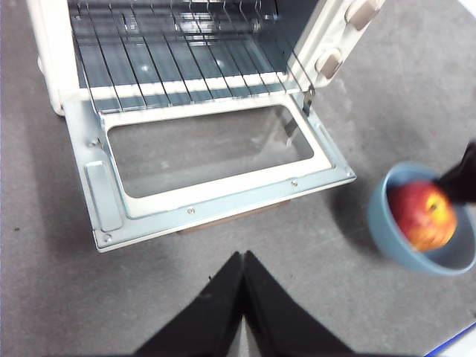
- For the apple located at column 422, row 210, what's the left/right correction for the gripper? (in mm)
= right by 195
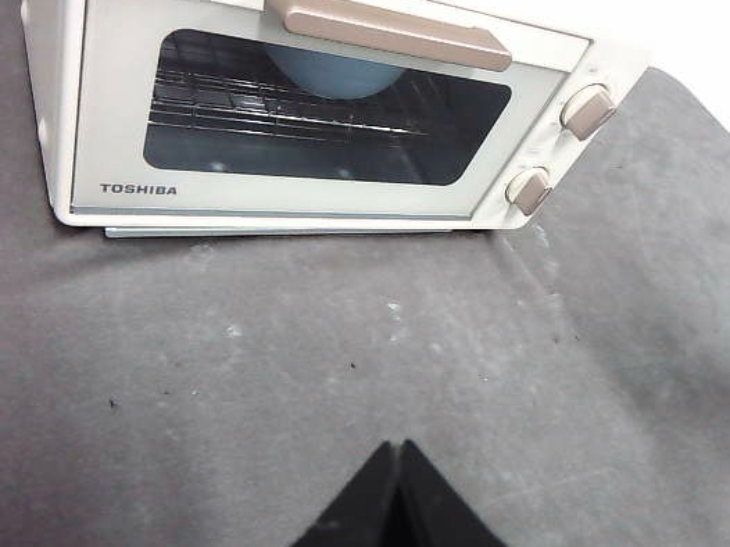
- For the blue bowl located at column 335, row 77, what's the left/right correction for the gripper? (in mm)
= left by 37
